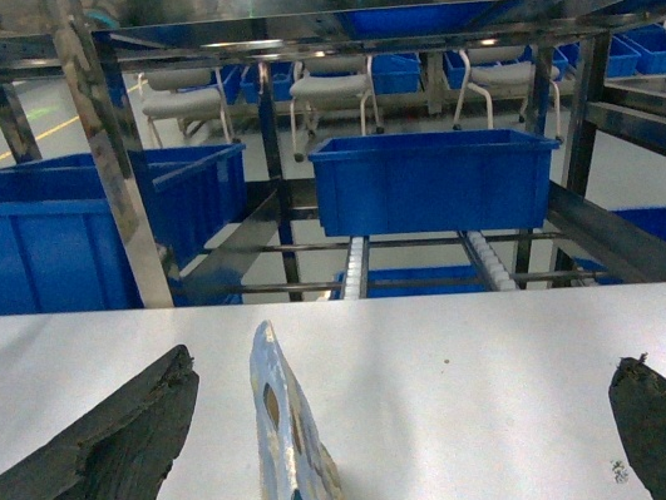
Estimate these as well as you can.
Is the spot at [631, 317] farther from the camera than the spot at [16, 307], or is it the other way around? The spot at [16, 307].
Depth estimate for the spot at [118, 142], please. ~51.8 centimeters.
Could you estimate how far the spot at [568, 461] is from the camera? ~37.8 centimeters.
How far away does the spot at [87, 223] sit from the point where this was shot? ~65.5 centimeters.
What's the as-the-crow-flies distance from the spot at [16, 307] to the spot at [478, 278]? ~69.2 centimeters.
the depth at the spot at [478, 278]? ~84.1 centimeters.
Along the viewing direction, how far away is the spot at [580, 187]? ~119.8 centimeters.
Can you estimate how far the spot at [568, 461] is from the spot at [118, 142]? ~50.1 centimeters.
